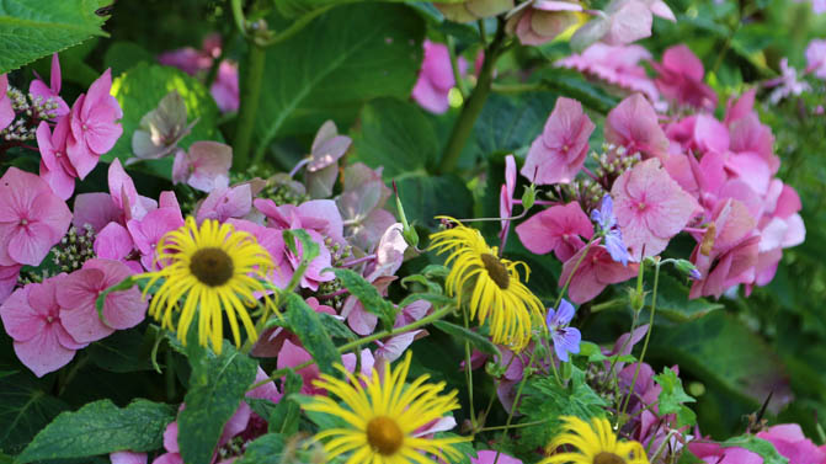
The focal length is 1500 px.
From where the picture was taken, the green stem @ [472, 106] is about 32.9 inches away.
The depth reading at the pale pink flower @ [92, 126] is 25.3 inches.
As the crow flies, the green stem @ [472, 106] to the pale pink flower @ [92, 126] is 10.2 inches.
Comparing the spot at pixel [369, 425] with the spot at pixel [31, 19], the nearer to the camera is the spot at pixel [369, 425].
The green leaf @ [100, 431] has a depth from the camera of 22.2 inches.
